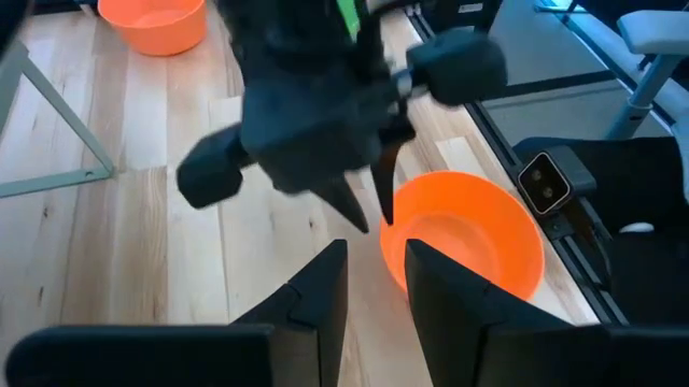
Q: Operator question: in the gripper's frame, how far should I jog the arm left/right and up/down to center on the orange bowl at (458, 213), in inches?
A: It's 3.3 in right and 2.3 in down in the gripper's frame.
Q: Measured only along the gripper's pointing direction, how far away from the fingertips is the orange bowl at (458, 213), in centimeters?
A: 17.8 cm along the approach axis.
